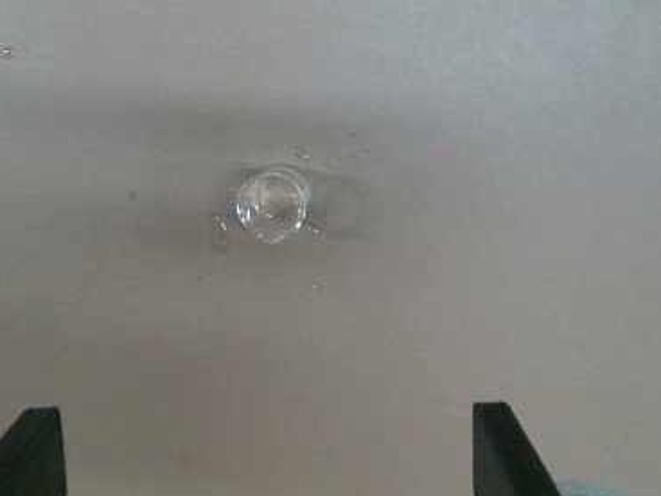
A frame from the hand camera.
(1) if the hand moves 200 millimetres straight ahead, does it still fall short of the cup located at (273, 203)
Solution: yep
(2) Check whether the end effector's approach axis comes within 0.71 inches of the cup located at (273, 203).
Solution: nope
